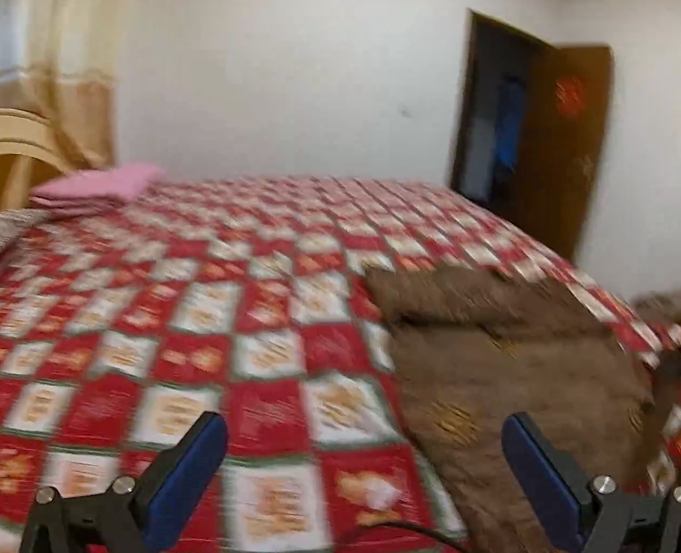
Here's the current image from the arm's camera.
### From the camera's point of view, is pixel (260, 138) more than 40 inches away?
yep

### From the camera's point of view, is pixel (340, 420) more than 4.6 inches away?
yep

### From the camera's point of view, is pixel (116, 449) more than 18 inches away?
nope

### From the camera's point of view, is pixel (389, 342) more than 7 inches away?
yep

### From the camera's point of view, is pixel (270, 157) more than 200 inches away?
nope

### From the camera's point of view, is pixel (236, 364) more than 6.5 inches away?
yep

